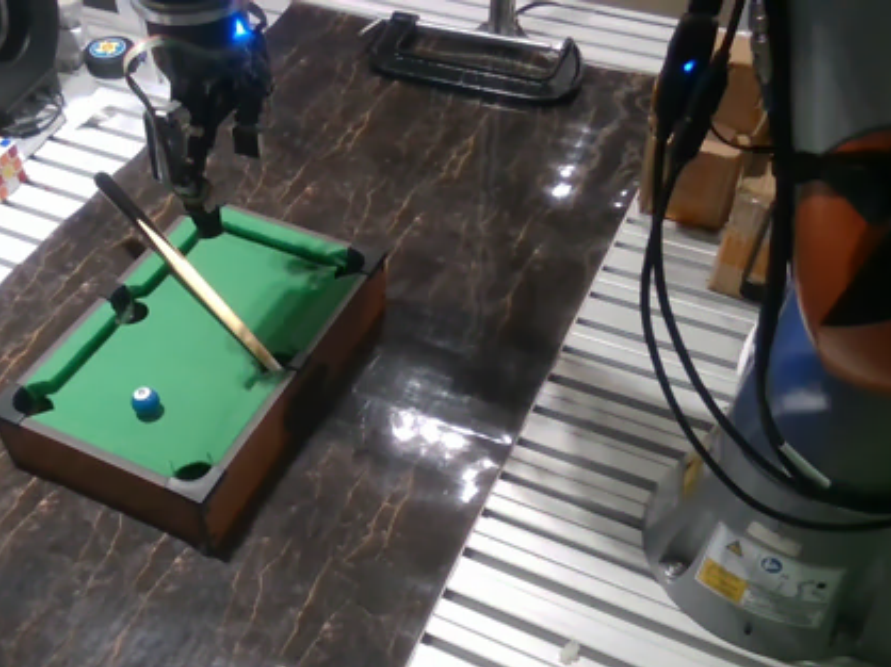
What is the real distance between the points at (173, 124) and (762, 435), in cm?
47.4
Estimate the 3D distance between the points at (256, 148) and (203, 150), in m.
0.10
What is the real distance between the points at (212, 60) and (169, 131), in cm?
6.0
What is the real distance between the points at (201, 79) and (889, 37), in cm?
45.8
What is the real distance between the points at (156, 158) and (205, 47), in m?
0.09
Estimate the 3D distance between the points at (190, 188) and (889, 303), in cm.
50.8
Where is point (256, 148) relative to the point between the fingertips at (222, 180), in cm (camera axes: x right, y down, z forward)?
2.8, -3.1, 1.7
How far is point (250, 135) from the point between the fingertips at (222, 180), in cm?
4.8
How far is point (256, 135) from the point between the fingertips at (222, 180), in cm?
4.9
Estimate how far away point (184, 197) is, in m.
0.79
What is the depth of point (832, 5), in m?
0.46
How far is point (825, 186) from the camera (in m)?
0.49
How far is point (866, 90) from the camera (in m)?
0.46
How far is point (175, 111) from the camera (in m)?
0.73
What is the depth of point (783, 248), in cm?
52.8
